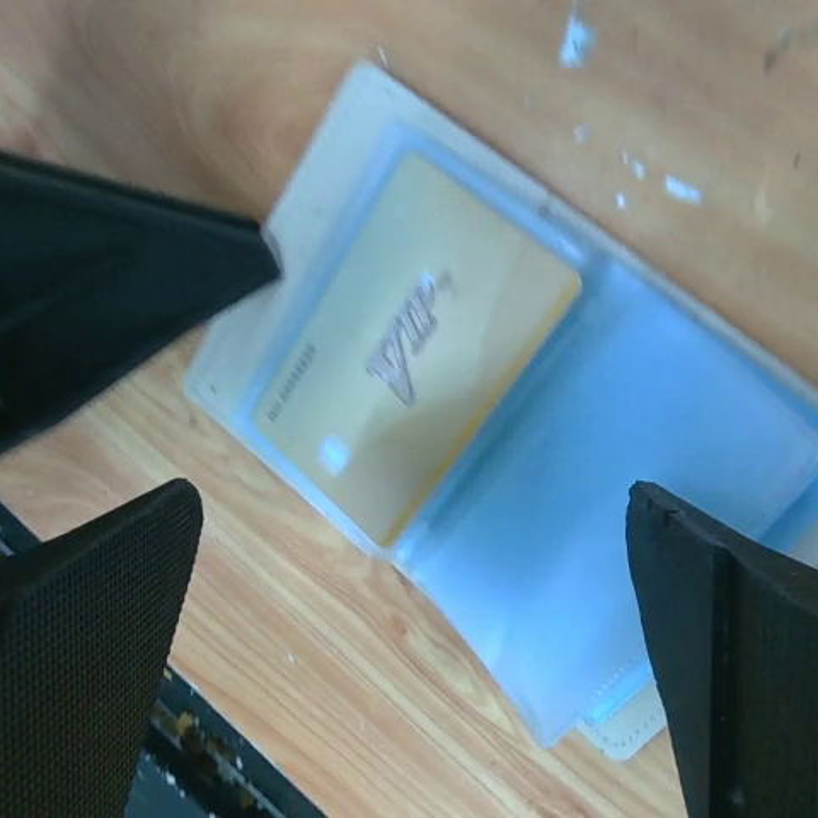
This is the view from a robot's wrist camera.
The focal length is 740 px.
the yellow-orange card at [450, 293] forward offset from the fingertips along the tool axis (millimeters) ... 51
